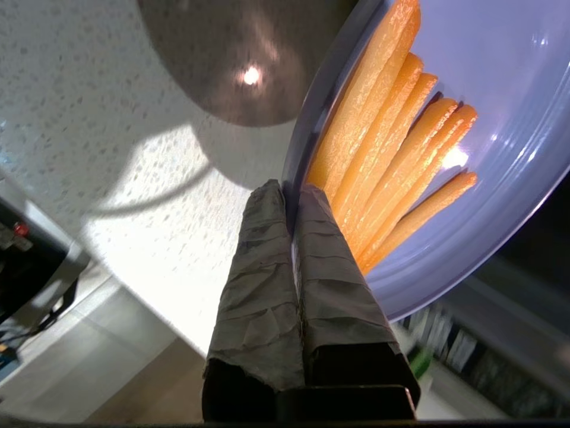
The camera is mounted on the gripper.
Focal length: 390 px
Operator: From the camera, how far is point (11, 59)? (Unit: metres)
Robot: 0.143m, roughly.
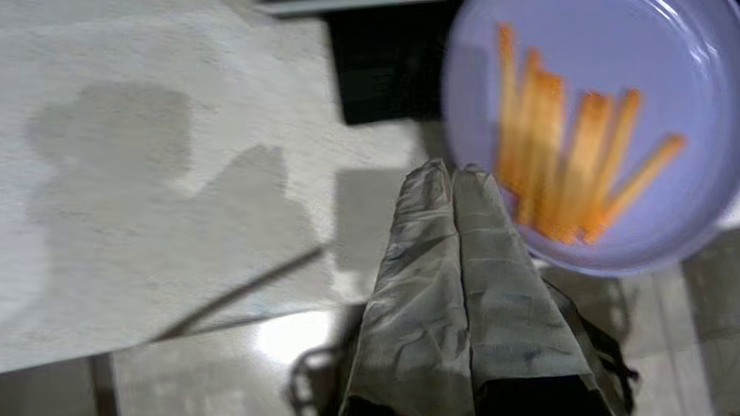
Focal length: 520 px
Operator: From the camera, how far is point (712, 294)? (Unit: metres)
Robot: 1.282m, roughly.
